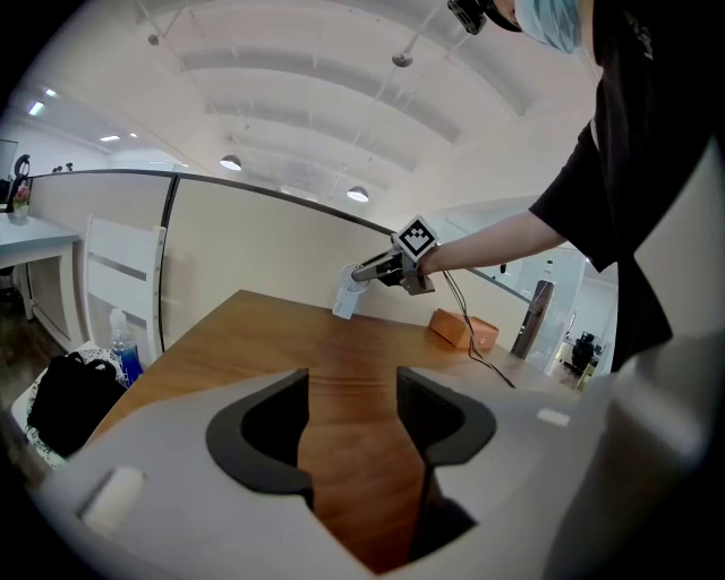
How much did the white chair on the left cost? The photo doesn't show what the chair cost, so I can't tell.
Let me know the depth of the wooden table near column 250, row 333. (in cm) 25
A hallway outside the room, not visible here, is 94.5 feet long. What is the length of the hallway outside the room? The hallway is 94.5 feet long.
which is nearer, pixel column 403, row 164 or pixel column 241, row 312 pixel column 241, row 312
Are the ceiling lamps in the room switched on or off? The ceiling lamps are switched on.
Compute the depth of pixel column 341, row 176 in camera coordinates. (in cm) 459
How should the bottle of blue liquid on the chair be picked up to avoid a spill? Grip it firmly around its body and keep it level while lifting.
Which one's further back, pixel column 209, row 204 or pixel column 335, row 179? pixel column 335, row 179
